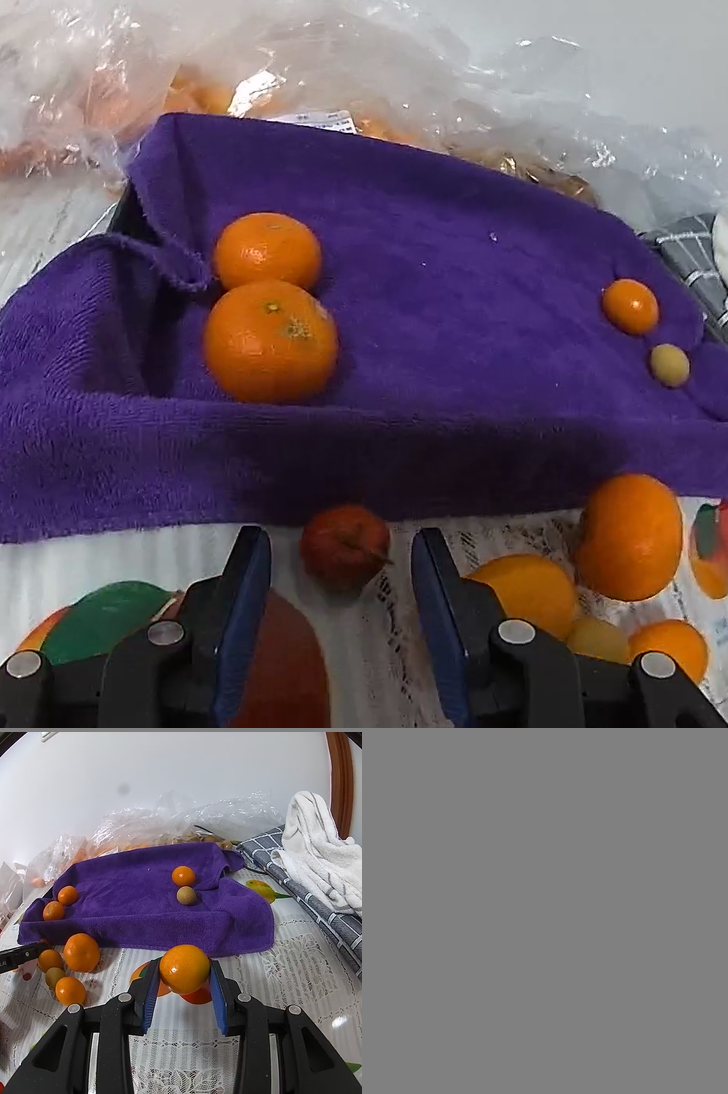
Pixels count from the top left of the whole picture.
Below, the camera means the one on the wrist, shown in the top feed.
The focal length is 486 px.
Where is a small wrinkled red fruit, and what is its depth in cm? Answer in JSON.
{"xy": [345, 546], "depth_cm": 11.6}
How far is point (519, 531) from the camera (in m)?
0.15
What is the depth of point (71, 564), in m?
0.11
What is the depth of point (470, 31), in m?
0.27
